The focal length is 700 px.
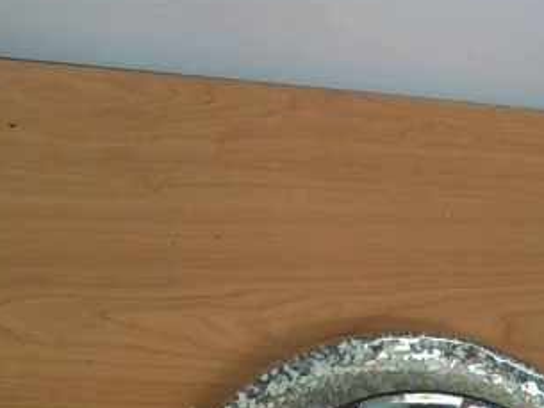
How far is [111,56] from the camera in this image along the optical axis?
0.52 meters

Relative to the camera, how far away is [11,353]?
14.56 inches

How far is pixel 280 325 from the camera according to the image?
1.331 ft

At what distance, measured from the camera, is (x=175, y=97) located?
0.50m

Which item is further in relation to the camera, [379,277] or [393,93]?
[393,93]

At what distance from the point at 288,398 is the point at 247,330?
0.05 metres

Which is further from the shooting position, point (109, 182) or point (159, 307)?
point (109, 182)

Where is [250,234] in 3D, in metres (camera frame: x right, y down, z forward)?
(-0.013, 0.019, 0.440)

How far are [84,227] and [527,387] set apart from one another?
0.903ft

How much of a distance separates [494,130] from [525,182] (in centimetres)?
5.1

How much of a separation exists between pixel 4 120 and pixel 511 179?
0.35 metres

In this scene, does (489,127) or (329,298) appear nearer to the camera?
(329,298)

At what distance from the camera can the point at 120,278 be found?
0.41m

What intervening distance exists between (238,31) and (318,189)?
5.11 inches

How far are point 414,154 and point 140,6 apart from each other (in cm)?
21.8

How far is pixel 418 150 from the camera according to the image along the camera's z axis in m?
0.51

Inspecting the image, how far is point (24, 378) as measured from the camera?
1.190ft

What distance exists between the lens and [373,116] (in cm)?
52.2

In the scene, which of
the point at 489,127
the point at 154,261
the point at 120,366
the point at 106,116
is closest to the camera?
the point at 120,366

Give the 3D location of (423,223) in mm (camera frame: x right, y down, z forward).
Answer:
(102, 13, 468)

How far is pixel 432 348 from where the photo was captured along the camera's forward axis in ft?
1.28

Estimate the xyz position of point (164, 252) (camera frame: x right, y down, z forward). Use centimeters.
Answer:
(-6.4, 2.9, 42.3)

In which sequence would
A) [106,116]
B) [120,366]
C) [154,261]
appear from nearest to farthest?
[120,366] < [154,261] < [106,116]
